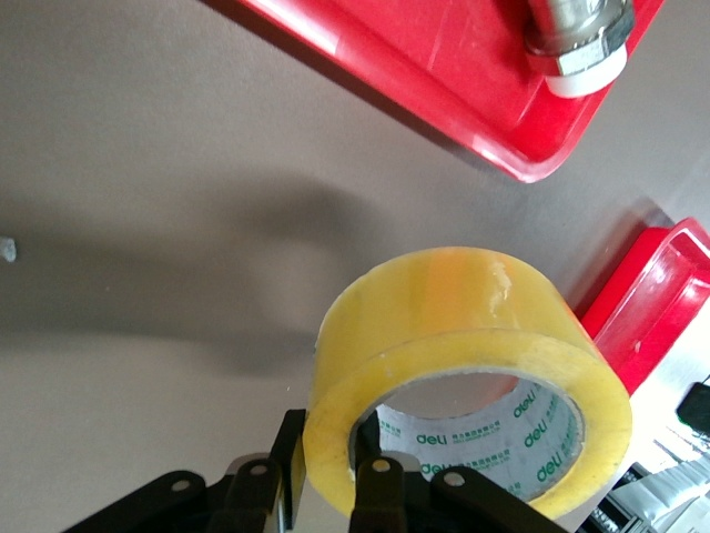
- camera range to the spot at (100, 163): 17 cm
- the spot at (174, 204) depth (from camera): 19 cm
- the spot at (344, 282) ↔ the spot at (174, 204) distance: 11 cm
